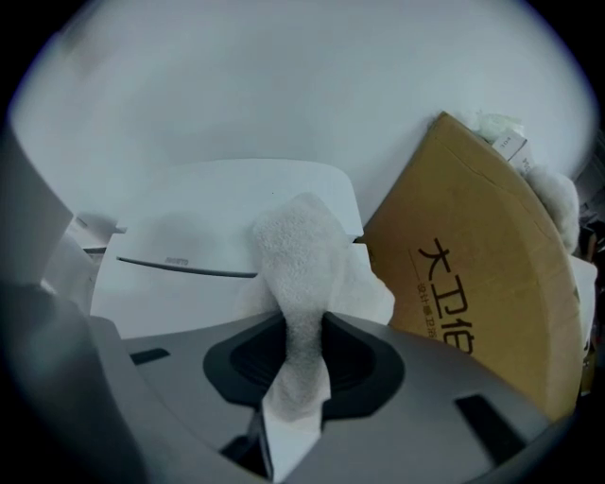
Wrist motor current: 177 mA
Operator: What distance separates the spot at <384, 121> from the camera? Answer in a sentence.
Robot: The picture puts the spot at <384, 121> at a depth of 0.233 m.
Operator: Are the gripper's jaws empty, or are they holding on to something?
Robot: Holding something
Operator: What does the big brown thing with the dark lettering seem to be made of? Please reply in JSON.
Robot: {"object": "big brown thing with dark lettering", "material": "cardboard"}
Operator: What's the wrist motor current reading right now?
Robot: The wrist motor current is 177 mA.
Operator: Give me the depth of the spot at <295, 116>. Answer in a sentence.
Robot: Seen from the camera, the spot at <295, 116> lies at a depth of 0.233 m.
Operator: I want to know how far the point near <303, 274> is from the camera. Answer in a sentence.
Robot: From where the picture was taken, the point near <303, 274> is about 0.107 m away.
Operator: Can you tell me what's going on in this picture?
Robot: A gripper is holding a soft, fuzzy white cloth in front of a smooth white object, with a big piece of brown packaging off to the right.
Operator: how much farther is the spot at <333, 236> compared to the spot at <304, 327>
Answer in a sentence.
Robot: The spot at <333, 236> sits deeper in the scene than the spot at <304, 327>, by 0.025 m.
